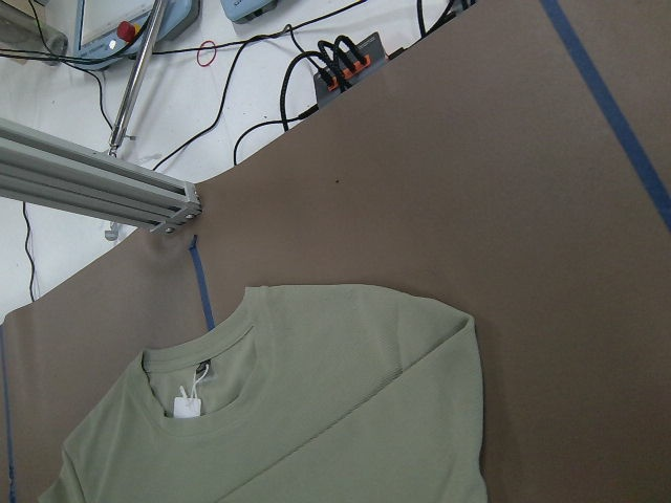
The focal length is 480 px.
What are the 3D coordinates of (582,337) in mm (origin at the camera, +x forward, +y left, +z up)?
(330, -167, -60)

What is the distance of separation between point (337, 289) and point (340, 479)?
15.7 centimetres

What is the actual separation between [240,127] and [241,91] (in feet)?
0.175

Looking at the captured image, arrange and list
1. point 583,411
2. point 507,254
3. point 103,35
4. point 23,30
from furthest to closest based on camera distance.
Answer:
point 23,30, point 103,35, point 507,254, point 583,411

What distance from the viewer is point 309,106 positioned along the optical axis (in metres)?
0.604

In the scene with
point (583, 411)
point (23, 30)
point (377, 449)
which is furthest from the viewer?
point (23, 30)

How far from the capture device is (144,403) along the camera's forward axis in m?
0.531

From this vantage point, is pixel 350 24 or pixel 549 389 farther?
pixel 350 24

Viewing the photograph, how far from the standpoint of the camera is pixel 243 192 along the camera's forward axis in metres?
0.506

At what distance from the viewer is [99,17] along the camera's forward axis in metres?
0.840

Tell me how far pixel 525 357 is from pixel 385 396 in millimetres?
114

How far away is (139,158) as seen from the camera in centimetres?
77.4

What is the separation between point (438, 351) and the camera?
0.371m

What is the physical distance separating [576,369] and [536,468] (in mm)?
74

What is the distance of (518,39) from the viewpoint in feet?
1.260

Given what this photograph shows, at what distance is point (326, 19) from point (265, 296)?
37.3cm

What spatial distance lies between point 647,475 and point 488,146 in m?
0.249

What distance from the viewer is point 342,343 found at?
421mm

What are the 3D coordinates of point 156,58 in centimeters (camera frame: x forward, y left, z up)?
(78.9, 29.3, 31.3)

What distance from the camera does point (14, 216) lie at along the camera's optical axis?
950 millimetres

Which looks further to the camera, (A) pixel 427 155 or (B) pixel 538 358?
(A) pixel 427 155

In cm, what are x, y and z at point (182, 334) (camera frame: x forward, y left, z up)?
(52.1, 16.5, -9.1)
